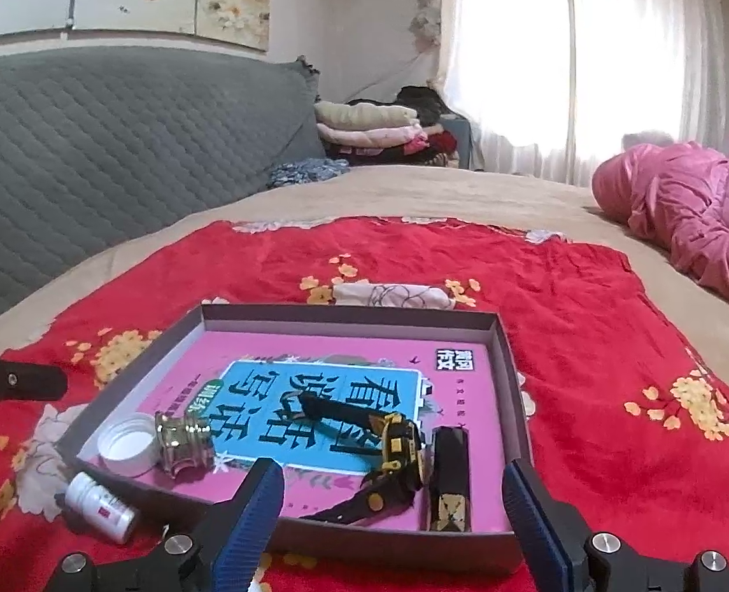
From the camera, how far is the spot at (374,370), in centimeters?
31.6 centimeters
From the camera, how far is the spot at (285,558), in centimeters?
17.0 centimeters
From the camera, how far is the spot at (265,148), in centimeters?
144.8 centimeters
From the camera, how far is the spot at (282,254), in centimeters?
60.3 centimeters
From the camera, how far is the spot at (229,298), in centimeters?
46.8 centimeters
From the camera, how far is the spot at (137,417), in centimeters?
24.8 centimeters
